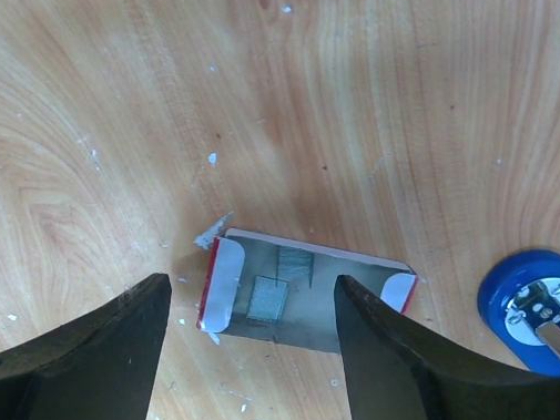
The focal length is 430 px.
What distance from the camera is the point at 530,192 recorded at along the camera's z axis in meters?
0.152

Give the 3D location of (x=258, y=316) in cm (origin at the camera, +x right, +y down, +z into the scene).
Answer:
(-0.8, 3.9, 15.8)

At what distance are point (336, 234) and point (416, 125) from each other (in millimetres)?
45

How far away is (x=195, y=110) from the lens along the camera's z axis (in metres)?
0.141

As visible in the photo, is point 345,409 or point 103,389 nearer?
point 103,389

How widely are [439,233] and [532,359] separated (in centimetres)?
6.3

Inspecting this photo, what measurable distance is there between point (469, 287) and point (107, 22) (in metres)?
0.155

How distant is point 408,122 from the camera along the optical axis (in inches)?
5.64

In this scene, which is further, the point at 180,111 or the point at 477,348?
the point at 477,348

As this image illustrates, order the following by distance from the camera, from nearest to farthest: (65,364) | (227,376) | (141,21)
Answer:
1. (65,364)
2. (141,21)
3. (227,376)

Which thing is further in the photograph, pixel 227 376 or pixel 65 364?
pixel 227 376

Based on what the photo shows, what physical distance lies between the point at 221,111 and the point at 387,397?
0.322 feet

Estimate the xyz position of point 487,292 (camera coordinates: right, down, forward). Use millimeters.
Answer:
(77, 30, 159)

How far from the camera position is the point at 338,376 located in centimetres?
17.5

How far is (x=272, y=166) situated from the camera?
14.7cm

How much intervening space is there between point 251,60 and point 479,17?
7.1 centimetres

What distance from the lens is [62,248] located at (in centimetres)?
15.5

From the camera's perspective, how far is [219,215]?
0.152m

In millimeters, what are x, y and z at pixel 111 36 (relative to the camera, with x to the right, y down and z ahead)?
(-52, -54, 133)

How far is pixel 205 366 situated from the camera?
173mm

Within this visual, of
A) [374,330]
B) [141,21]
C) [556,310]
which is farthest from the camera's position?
[556,310]

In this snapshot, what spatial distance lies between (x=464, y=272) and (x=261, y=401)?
98 mm

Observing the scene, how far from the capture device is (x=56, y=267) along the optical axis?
0.157 metres
